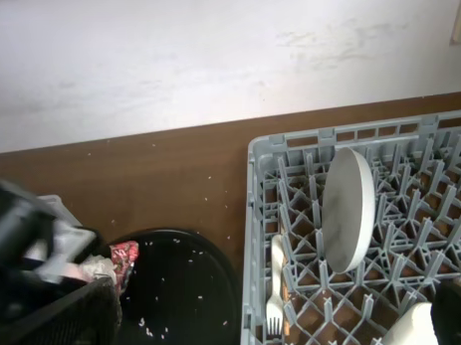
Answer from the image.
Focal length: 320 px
The displacement from the fingertips to the white fork in the end-effector frame is 5 millimeters right, 308 millimeters down and 300 millimeters forward.
